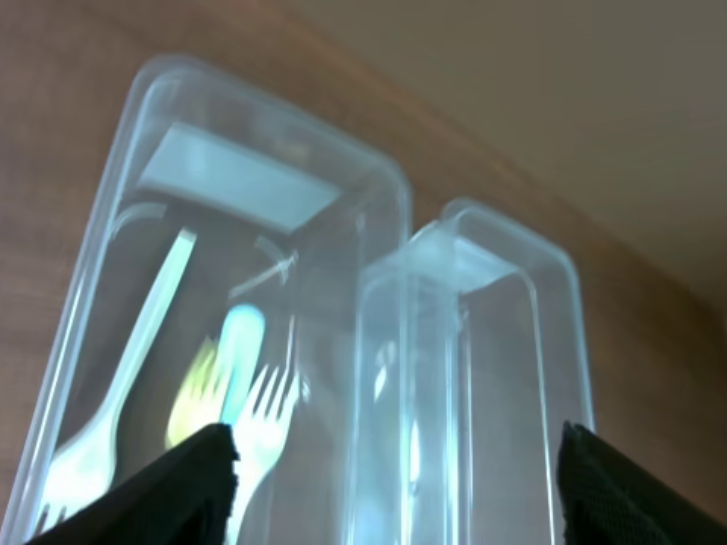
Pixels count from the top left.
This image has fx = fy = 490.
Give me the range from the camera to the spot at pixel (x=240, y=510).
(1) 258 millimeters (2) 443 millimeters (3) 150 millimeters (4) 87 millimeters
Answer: (1) 258 millimeters
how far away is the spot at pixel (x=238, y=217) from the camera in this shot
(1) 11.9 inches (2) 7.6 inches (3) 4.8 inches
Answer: (1) 11.9 inches
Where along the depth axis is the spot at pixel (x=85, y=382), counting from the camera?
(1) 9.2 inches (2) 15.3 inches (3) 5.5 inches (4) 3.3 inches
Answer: (1) 9.2 inches
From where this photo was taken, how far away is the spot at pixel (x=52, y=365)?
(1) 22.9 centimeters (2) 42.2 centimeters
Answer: (1) 22.9 centimeters
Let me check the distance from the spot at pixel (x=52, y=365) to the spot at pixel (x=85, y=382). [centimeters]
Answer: 1.5 centimeters
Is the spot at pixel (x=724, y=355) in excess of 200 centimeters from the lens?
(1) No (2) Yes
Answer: (1) No
